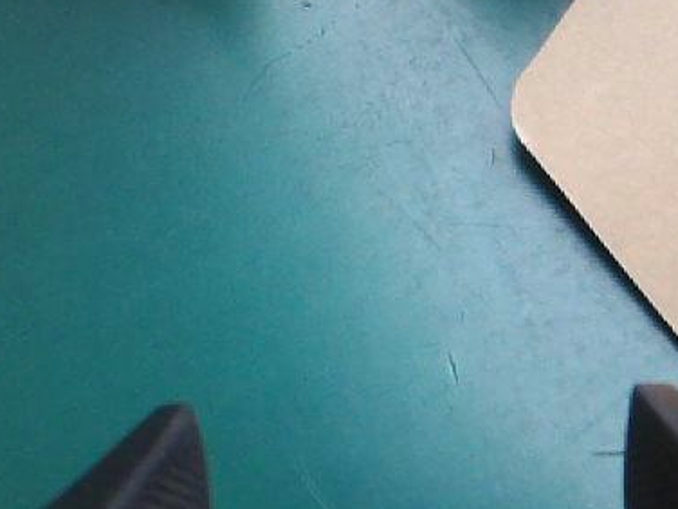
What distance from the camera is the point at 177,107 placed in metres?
0.307

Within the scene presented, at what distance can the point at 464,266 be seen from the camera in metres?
0.274

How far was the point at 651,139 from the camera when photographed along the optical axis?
0.899ft

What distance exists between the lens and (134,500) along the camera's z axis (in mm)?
96

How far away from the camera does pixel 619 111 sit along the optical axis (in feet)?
0.913

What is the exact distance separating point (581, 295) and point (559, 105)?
63 millimetres

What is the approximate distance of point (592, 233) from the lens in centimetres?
27.0

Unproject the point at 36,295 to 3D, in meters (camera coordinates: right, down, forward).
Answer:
(-0.097, 0.013, 0.298)

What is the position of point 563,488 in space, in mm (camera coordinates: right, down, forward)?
(64, 66, 252)

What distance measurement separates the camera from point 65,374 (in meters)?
0.288

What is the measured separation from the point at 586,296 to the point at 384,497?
0.084 meters

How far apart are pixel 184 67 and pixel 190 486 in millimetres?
221

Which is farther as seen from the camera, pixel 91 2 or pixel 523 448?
pixel 91 2

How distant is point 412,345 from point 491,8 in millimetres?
118

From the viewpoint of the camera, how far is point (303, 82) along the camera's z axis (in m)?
0.301

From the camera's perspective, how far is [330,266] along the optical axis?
0.282 m

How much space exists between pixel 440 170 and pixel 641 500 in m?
0.182

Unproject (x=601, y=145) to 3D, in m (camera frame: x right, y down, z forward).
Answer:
(0.083, -0.035, 0.276)

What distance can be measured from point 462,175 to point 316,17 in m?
0.078
